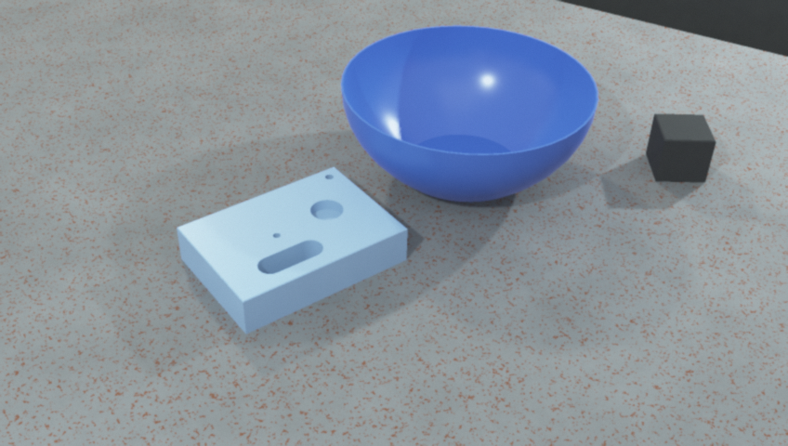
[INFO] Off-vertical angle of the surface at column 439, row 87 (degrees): 40
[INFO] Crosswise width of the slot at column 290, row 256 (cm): 1.5
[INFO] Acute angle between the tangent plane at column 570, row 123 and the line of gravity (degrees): 32
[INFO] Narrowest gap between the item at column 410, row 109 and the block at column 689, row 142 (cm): 5.4
